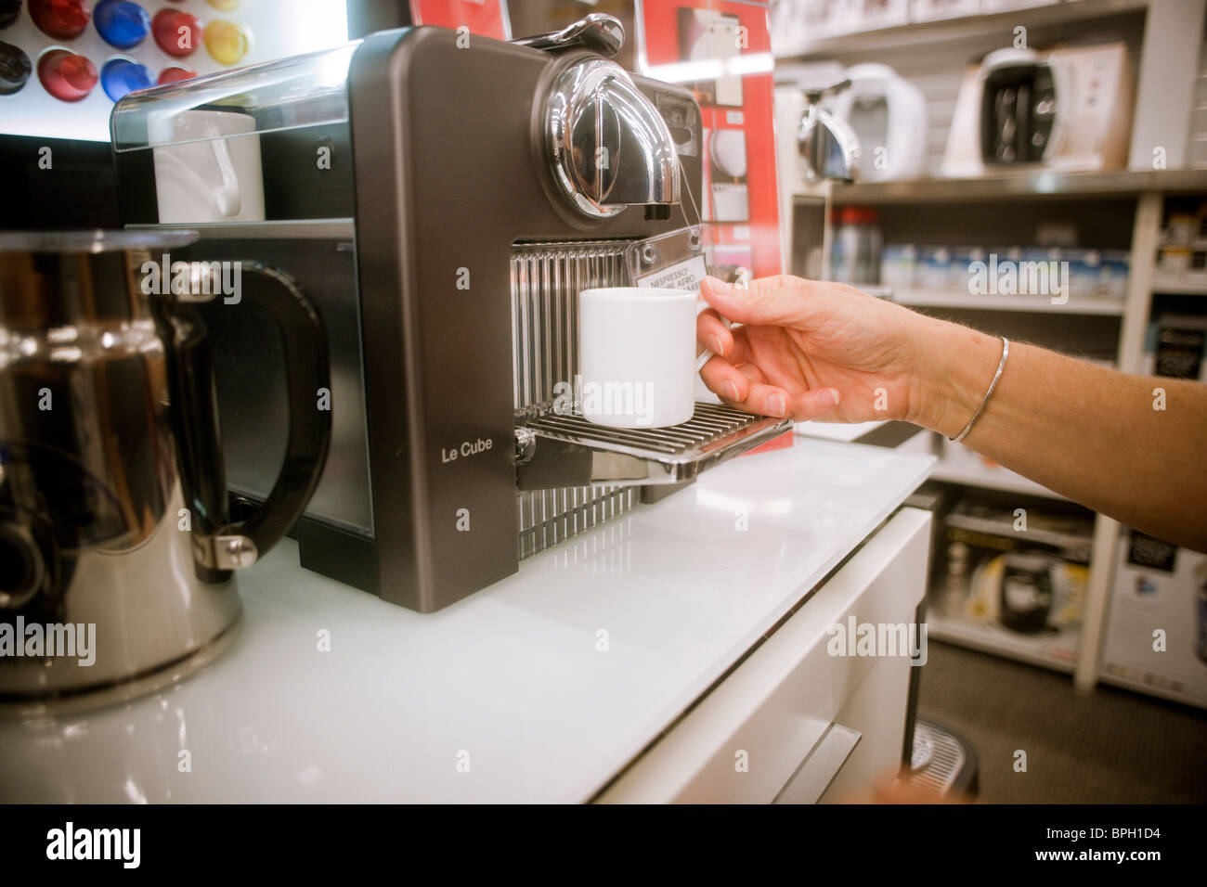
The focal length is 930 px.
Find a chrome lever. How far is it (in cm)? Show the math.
Pixel: (582, 35)
Opposite edges: (513, 43), (623, 32)
Size in the image = sqrt((623 - 513)^2 + (43 - 32)^2) = 111 px
Real size ≈ 5.5 cm
Distance = focal length * real size / size in the image = 930 * 5.5 / 111 = 46.1 cm
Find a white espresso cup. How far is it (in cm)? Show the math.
Pixel: (638, 356)
Opposite edges: (638, 288), (638, 428)
Size in the image = 428 - 288 = 140 px
Real size ≈ 6.9 cm
Distance = focal length * real size / size in the image = 930 * 6.9 / 140 = 45.8 cm
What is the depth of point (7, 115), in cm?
54.4
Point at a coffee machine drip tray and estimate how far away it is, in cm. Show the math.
Pixel: (634, 448)
Opposite edges: (515, 460), (791, 426)
Size in the image = sqrt((791 - 515)^2 + (460 - 426)^2) = 278 px
Real size ≈ 13.5 cm
Distance = focal length * real size / size in the image = 930 * 13.5 / 278 = 45.2 cm
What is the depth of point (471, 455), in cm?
44.5
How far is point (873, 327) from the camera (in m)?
0.58
